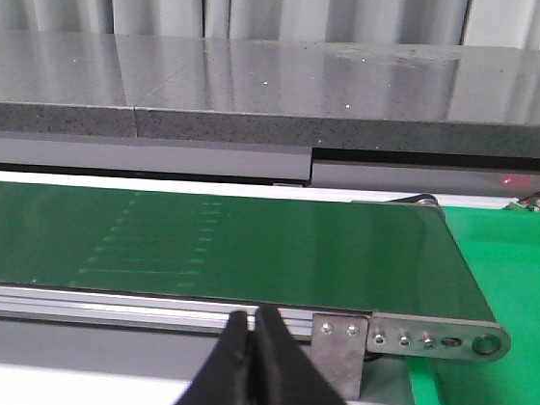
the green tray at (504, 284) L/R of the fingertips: Right.
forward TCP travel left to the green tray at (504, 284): 11 in.
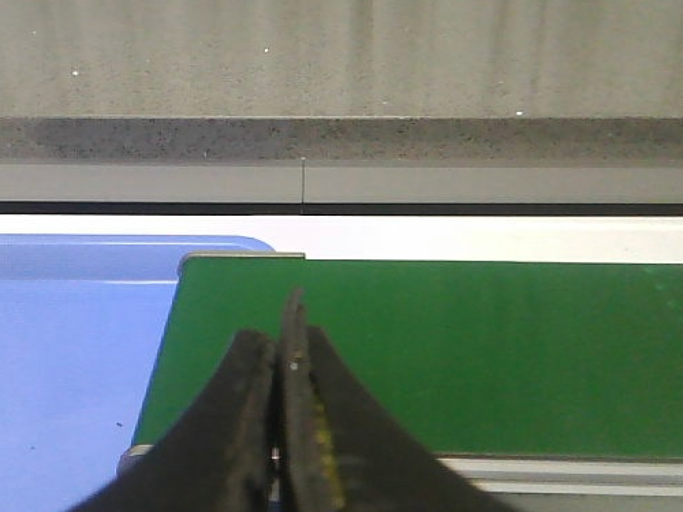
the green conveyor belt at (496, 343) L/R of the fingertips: Right.
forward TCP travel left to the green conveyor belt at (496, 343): 8 in.
